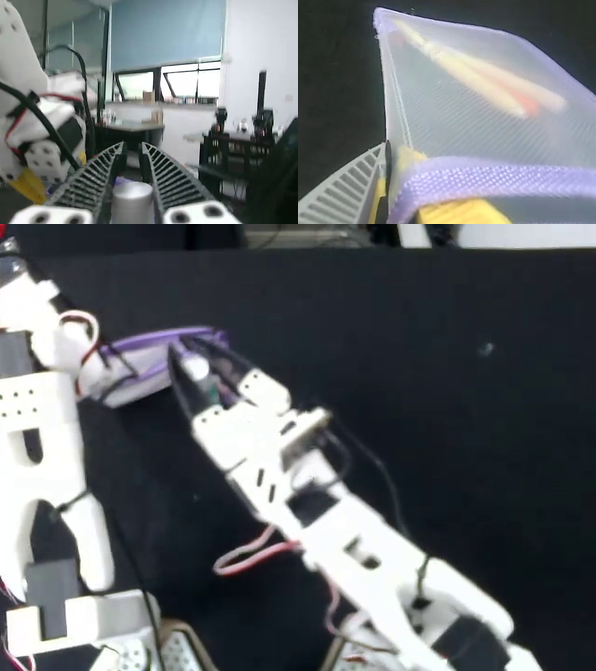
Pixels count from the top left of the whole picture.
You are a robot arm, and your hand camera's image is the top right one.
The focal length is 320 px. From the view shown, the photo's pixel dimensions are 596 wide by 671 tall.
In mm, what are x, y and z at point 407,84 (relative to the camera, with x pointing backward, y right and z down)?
(-203, -25, -18)

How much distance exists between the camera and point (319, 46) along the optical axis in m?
0.260

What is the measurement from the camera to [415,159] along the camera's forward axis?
0.115 metres

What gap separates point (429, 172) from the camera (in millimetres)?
106

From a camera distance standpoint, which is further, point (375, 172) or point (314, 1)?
point (314, 1)

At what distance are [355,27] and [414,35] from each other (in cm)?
5.7

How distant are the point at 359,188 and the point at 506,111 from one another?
0.133 m

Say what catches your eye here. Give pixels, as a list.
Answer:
- clear pouch (490, 126)

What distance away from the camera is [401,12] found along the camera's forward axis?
27.4 centimetres

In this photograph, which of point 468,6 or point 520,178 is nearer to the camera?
point 520,178

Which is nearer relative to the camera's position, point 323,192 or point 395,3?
point 323,192

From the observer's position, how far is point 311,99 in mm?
261

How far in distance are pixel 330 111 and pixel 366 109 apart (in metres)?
0.029

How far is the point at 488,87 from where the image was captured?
23.1 centimetres

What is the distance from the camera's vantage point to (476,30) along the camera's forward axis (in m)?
0.291

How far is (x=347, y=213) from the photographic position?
0.311 feet

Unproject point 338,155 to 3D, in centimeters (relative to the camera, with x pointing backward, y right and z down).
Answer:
(-27.0, -9.2, 3.7)

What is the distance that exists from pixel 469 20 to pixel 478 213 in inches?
8.79
